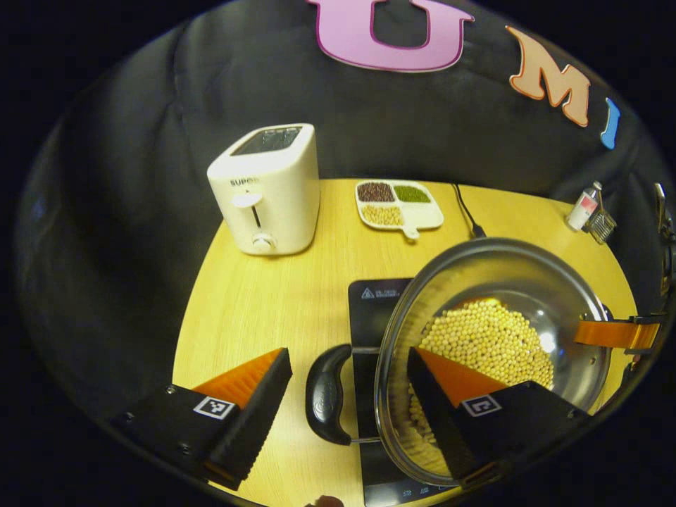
Say whether the yellow table at (x=261, y=310) is located less than 0.2 metres from the camera that shot this. Write 1 for yes and 0 for no.
Answer: 0
How far away does the white toaster at (x=265, y=191) sit from the point where this was shot? No need to be exact.
Answer: The white toaster at (x=265, y=191) is at a depth of 0.22 metres.
Estimate the distance from the camera to point (x=391, y=208). No need to be exact.
Answer: Point (x=391, y=208) is at a depth of 0.36 metres.
Estimate how far from the lens point (x=356, y=267) is. No need to be exact.
Answer: In camera coordinates, point (x=356, y=267) has a depth of 0.29 metres.
